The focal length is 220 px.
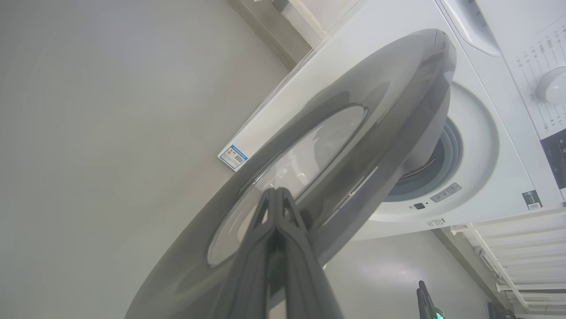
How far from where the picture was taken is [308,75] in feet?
1.461

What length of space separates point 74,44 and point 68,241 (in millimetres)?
614

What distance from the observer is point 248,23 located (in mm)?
1195

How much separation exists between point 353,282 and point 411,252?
0.666 m

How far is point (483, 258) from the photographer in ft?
5.626

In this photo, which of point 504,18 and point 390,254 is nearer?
point 504,18

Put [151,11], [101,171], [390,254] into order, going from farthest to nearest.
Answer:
1. [390,254]
2. [151,11]
3. [101,171]

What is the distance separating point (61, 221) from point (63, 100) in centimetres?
34.7

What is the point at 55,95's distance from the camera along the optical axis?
565 mm

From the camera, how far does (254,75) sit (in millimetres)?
1090

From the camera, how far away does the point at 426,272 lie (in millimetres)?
1446

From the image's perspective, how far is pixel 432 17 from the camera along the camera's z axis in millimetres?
310

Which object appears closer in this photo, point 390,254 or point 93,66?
point 93,66

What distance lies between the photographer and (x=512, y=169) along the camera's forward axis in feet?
1.398

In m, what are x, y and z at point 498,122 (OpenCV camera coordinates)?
(0.396, -0.089, 0.380)

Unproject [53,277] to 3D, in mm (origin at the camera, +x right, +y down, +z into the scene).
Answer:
(-509, 234, 434)

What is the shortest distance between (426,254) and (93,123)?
199.2cm
